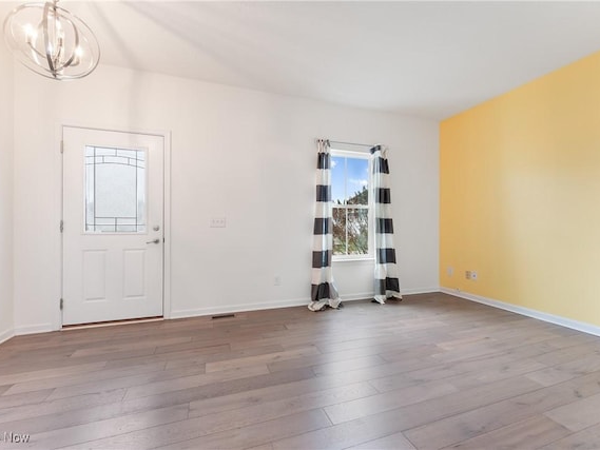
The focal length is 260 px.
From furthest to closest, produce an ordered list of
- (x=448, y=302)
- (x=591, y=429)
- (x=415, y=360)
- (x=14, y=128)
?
(x=448, y=302) → (x=14, y=128) → (x=415, y=360) → (x=591, y=429)

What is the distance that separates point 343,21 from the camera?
87.3 inches

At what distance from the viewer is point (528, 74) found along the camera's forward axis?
9.58ft

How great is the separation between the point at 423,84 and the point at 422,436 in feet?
11.4

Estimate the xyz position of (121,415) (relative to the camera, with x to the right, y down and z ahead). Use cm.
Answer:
(-100, 108, 153)

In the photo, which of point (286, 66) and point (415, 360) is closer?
point (415, 360)

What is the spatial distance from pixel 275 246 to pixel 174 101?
2096 mm

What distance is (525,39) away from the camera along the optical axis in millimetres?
2359

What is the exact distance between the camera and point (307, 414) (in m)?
1.51

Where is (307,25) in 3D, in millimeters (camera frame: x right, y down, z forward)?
(70, -1720, 2284)

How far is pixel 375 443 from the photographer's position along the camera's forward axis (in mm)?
1302

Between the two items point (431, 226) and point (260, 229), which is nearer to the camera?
point (260, 229)

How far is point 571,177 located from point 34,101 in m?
5.56

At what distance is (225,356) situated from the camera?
2.20 m

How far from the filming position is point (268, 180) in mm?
3466

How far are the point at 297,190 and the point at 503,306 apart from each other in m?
3.08

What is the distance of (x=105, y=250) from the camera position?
2.94 meters

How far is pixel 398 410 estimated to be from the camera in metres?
1.53

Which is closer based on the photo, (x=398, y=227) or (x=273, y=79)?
(x=273, y=79)

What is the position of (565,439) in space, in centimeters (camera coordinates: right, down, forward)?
(134, 109, 129)

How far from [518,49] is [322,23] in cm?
194

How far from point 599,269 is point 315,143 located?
3.33 meters

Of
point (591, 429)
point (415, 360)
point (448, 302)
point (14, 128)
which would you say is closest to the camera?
point (591, 429)
